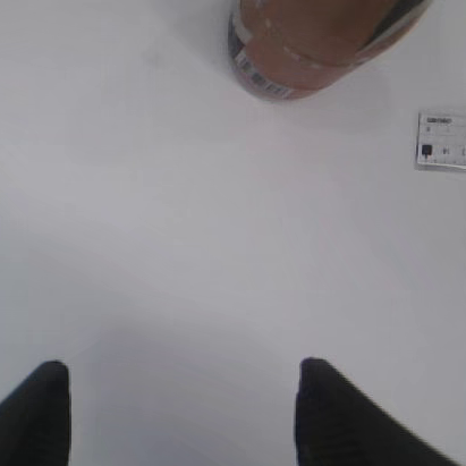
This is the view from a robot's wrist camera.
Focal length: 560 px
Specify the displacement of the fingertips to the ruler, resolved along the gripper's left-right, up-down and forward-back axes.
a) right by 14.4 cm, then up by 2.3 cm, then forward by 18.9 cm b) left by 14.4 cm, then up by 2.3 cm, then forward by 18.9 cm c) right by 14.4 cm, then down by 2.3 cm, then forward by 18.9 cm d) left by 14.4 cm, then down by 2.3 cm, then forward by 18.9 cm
a)
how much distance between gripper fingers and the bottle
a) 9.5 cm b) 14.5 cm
b)
